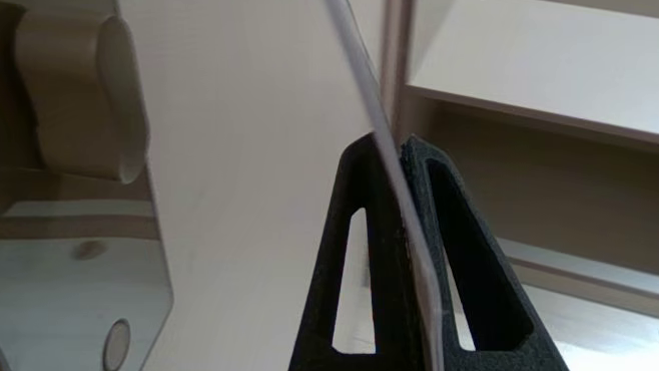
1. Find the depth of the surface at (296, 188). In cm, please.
Around 61.2 cm.
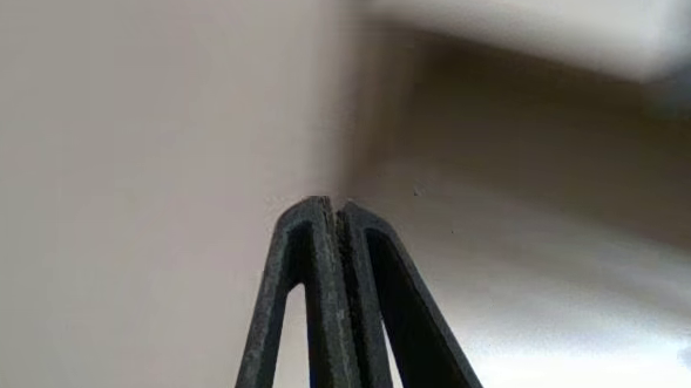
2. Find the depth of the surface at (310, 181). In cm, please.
Around 97.8 cm.
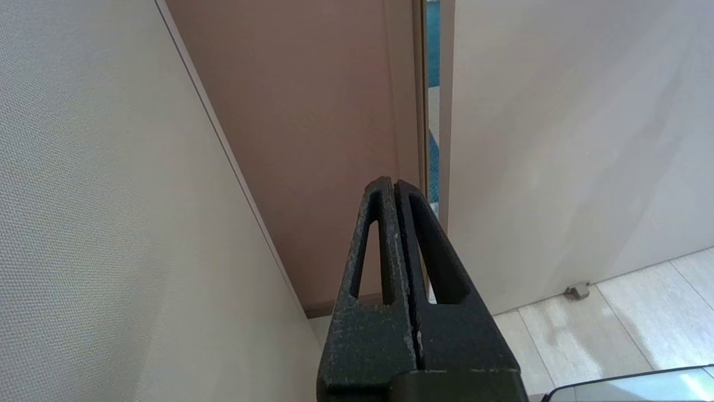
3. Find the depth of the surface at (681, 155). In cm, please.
Around 60.9 cm.
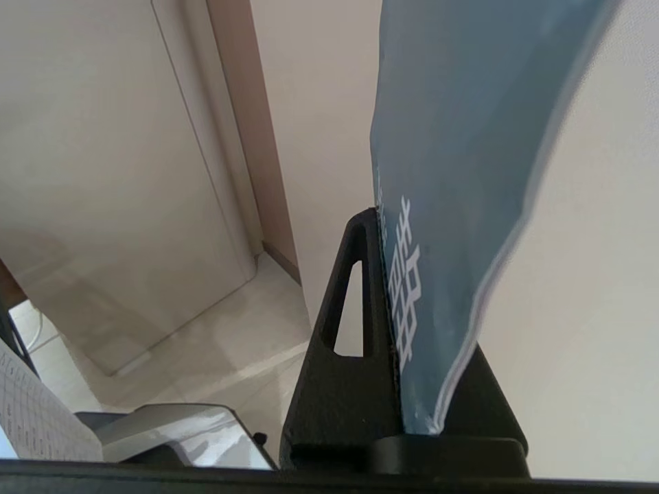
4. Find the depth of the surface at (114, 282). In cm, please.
Around 87.5 cm.
